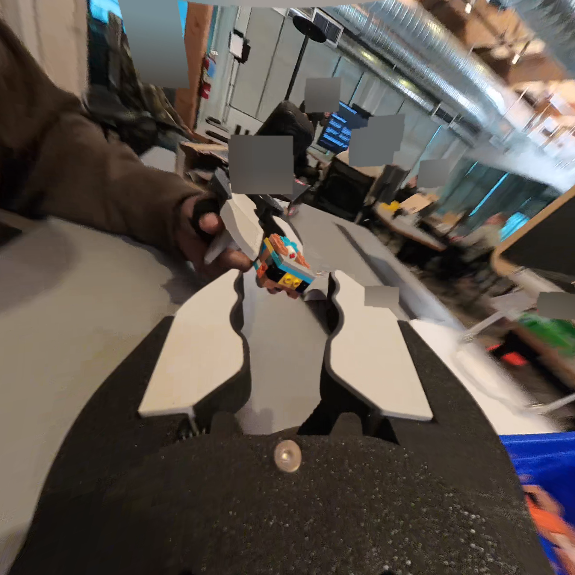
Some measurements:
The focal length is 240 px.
In terms of distance to the camera, which is greater: the spot at [527, 139] or the spot at [249, 213]? Answer in JSON. Answer: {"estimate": "spot at [527, 139]"}
Which is the more faraway one, the spot at [112, 43] or the spot at [85, 238]? Answer in JSON. Answer: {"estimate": "spot at [112, 43]"}
Which would the camera see as farther away: the spot at [89, 246] or the spot at [97, 23]? Answer in JSON. Answer: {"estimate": "spot at [97, 23]"}
